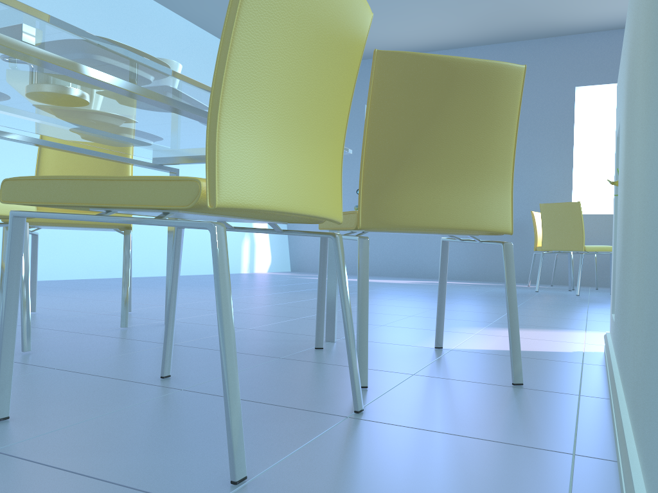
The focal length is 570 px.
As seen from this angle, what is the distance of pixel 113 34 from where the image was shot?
15.3 ft

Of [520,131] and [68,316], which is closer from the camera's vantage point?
[68,316]

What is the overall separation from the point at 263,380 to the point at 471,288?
3712 mm

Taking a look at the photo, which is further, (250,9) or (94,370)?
(94,370)

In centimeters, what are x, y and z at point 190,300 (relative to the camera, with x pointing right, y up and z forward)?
(-71, -28, 291)

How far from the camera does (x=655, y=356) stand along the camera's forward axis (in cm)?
50

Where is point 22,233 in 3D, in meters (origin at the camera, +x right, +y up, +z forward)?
(-0.48, 0.02, 0.88)

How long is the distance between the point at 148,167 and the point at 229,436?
1.41 meters

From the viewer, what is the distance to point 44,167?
7.13 ft

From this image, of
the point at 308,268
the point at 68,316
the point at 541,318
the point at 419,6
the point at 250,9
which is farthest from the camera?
the point at 308,268

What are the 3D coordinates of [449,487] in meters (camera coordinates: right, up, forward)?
(0.15, -0.29, 0.69)

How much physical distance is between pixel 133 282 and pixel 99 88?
3226mm

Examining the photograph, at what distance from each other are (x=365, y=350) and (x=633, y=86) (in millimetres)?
681

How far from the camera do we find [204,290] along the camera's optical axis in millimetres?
3610

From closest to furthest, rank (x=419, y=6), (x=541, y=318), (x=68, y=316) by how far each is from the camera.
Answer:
(x=68, y=316)
(x=541, y=318)
(x=419, y=6)

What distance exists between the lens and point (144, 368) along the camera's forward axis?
4.27 ft

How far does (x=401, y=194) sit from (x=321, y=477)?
0.67 meters

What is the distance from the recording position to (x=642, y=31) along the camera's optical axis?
29.5 inches

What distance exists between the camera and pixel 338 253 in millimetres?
1002

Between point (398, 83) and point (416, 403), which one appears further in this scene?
point (398, 83)

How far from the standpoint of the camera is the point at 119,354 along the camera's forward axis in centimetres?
146

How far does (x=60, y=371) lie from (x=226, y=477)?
0.71 metres

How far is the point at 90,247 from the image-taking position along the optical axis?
4.38 m
